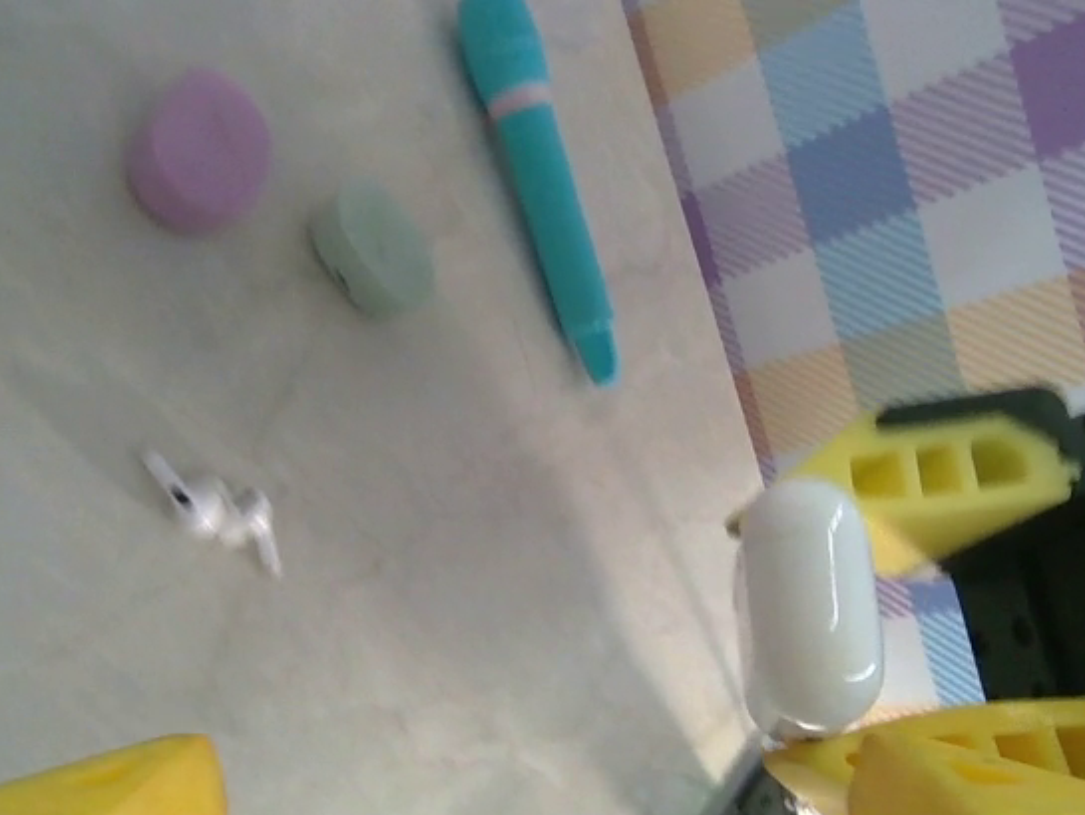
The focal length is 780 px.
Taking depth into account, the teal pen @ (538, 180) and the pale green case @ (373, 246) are 156 mm apart.
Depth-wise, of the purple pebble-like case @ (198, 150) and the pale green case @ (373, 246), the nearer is the purple pebble-like case.
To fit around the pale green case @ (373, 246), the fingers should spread 56 mm.
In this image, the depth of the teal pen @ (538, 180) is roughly 451 mm.
